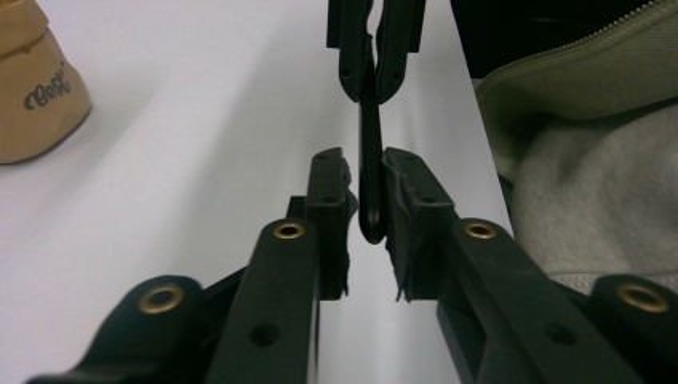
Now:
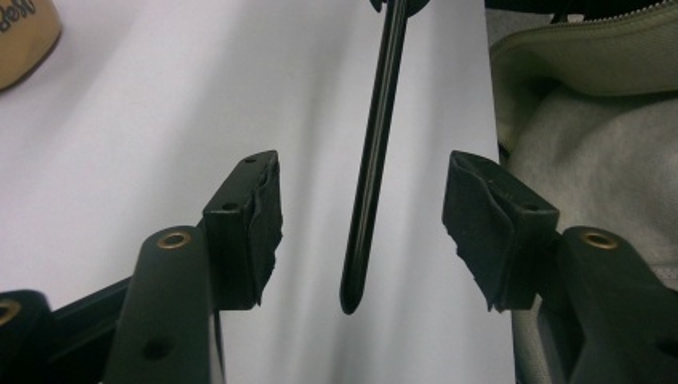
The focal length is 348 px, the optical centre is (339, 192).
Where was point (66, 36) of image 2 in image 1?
[94, 112]
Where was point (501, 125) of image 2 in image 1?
[500, 158]
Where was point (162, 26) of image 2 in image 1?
[176, 98]
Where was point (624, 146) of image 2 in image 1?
[625, 158]
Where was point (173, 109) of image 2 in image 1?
[183, 161]
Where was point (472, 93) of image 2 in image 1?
[463, 126]
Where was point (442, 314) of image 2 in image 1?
hidden
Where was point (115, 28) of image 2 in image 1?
[137, 102]
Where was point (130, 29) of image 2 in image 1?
[149, 102]
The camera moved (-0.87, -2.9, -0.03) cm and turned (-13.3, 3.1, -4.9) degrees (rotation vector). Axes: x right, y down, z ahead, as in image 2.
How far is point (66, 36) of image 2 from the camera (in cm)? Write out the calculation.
Match in image 1: (94, 112)
Lens distortion: small
Corrected for the turn = (94, 112) rotated by (13.3, -3.1, 4.9) degrees = (51, -11)
Shift in y = -11 − 36 = -47 px
Pixels from centre = -11 − 192 = -203 px
Depth = (focal length × move down − pixels from centre × move ahead) / shift = (348 × (-2.9) − (-203) × (-0.03)) / (-47) = (-1009.2 − 6.09) / (-47) = -1015.29 / (-47) = 21.6 cm
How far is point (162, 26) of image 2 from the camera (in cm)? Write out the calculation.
Match in image 1: (176, 98)
Lens distortion: small
Corrected for the turn = (176, 98) rotated by (13.3, -3.1, 4.9) degrees = (147, -18)
Shift in y = -18 − 26 = -44 px
Pixels from centre = -18 − 192 = -210 px
Depth = (focal length × move down − pixels from centre × move ahead) / shift = (348 × (-2.9) − (-210) × (-0.03)) / (-44) = (-1009.2 − 6.3) / (-44) = -1015.5 / (-44) = 23.1 cm
